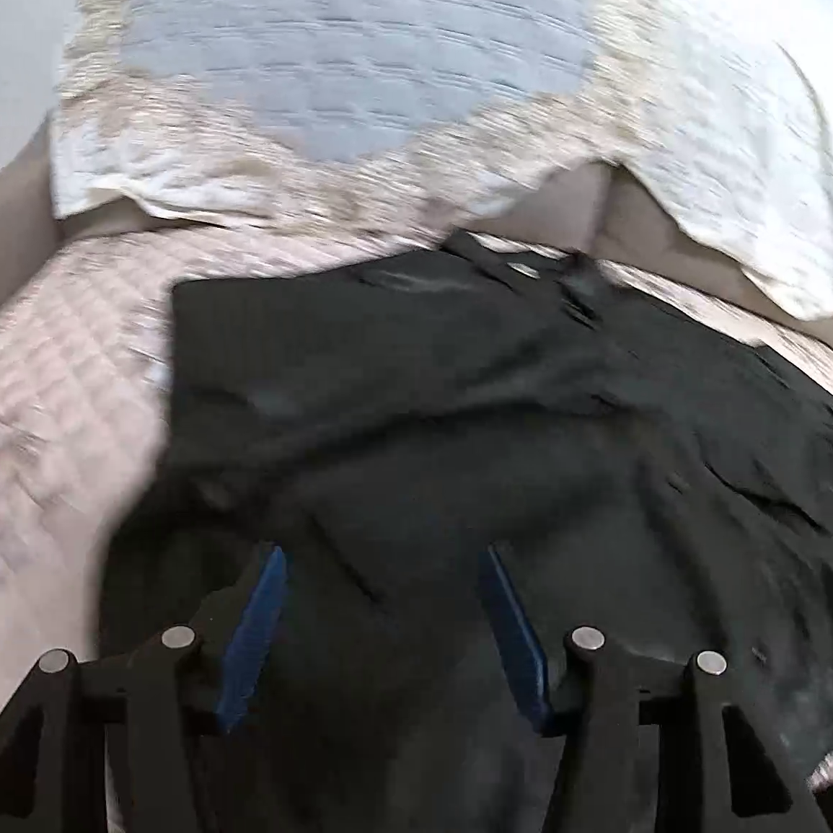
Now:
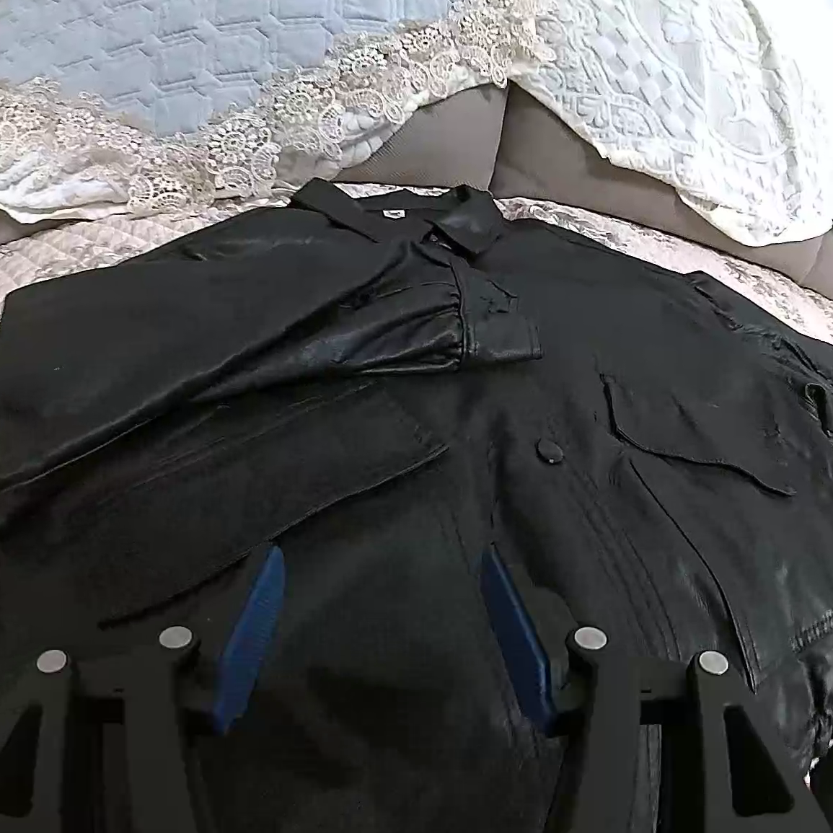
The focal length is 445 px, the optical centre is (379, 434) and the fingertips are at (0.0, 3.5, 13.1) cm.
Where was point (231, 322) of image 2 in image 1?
[423, 350]
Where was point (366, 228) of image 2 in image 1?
[514, 284]
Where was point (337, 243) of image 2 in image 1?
[493, 293]
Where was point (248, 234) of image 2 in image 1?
[412, 271]
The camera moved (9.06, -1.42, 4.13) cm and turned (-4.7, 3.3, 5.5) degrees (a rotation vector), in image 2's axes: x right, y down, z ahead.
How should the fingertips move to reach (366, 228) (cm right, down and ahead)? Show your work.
Match in image 1: (514, 284)
Lens distortion: too large to triangulate
Depth by eye: about 31.5 cm
Right of the camera: about -1.1 cm
Down from the camera: about -15.7 cm
Offset = (right, down, depth) - fingertips = (-1.1, -15.7, 31.5) - (0.0, 3.5, 13.1) = (-1.1, -19.2, 18.4) cm
Is that point where the fingertips would close? no
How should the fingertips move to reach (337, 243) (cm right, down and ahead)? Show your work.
Match in image 1: (493, 293)
Lens distortion: too large to triangulate
Depth by eye: about 29.3 cm
Right of the camera: about -3.0 cm
Down from the camera: about -13.5 cm
Offset = (right, down, depth) - fingertips = (-3.0, -13.5, 29.3) - (0.0, 3.5, 13.1) = (-3.0, -17.0, 16.2) cm
Is that point where the fingertips would close? no
